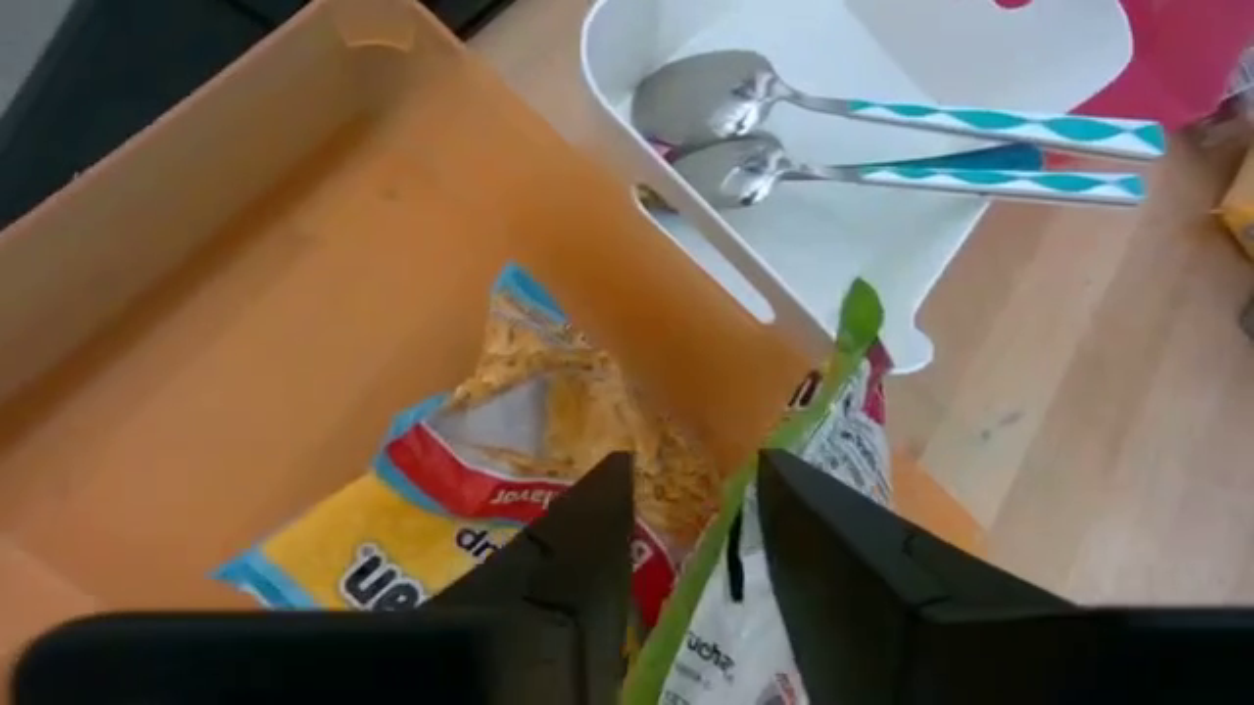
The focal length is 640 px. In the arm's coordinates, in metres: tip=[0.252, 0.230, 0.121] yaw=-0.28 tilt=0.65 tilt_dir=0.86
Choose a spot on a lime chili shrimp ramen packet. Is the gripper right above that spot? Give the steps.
Lime chili shrimp ramen packet: at (490, 449)
Spot straight below the gripper: (555, 491)
Offset right in the image ≈ -0.027 m
Offset up in the image ≈ 0.010 m
Image right, in the arm's axes = (cos(yaw), sin(yaw)) = (cos(-0.28), sin(-0.28)) = (0.961, -0.276)
Image up, in the arm's axes = (-sin(yaw), cos(yaw)) = (0.276, 0.961)
Move = offset right · image right + offset up · image up = -0.027 · (0.961, -0.276) + 0.010 · (0.276, 0.961) = (-0.023, 0.017) m
New position = tip + move = (0.252, 0.230) + (-0.023, 0.017) = (0.229, 0.247) m
Distance to move = √((-0.023)² + 0.017²) = 0.029 m
Lined up (within 0.02 m)? 0.029 ≥ 0.02, so no
